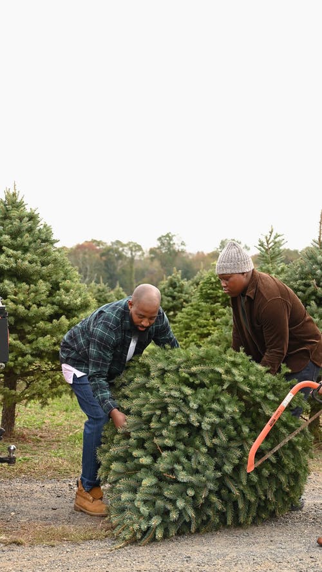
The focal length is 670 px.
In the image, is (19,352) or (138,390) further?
(19,352)

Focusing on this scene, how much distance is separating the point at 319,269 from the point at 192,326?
21.6ft

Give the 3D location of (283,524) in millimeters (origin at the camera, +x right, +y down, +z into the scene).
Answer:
(888, 1738, 4852)

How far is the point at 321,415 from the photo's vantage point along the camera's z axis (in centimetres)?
959

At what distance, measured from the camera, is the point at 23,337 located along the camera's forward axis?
834 centimetres

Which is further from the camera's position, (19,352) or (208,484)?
(19,352)

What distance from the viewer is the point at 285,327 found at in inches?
186

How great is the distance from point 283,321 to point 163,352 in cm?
92

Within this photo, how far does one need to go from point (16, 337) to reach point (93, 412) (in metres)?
3.14

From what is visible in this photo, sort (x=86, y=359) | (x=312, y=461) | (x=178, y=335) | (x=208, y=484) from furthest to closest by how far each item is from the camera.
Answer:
(x=178, y=335)
(x=312, y=461)
(x=86, y=359)
(x=208, y=484)

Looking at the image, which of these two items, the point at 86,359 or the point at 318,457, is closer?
the point at 86,359

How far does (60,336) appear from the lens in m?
8.19

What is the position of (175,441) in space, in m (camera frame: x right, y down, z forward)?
(0.10, 1.07, 4.57)

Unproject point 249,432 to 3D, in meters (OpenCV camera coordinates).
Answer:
(0.61, 1.01, 4.60)

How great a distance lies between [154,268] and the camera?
49.4 meters

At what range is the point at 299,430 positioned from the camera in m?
4.61

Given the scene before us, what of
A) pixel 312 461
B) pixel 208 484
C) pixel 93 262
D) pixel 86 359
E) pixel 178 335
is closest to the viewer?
pixel 208 484

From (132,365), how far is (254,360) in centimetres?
94

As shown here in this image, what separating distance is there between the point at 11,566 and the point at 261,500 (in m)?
1.75

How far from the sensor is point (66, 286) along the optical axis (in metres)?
8.40

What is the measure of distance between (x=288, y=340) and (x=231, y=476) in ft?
3.68

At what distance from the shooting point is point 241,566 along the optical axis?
13.1ft

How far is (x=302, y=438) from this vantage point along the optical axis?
188 inches
